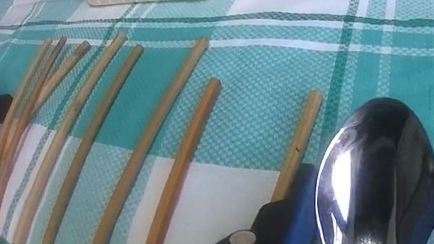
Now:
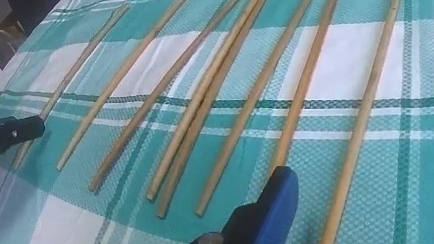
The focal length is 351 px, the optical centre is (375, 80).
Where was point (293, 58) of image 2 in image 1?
[131, 230]
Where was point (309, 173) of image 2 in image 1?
out of view
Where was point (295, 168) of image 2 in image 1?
out of view
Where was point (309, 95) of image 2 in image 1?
out of view
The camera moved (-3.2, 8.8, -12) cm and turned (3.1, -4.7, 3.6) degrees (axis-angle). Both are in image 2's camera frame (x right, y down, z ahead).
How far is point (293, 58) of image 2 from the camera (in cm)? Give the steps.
Match in image 1: (131, 230)
Lens distortion: too large to triangulate
Depth ≈ 23.3 cm
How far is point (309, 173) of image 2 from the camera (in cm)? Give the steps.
Match in image 1: out of view, so can't triangulate
Depth ≈ 17.0 cm
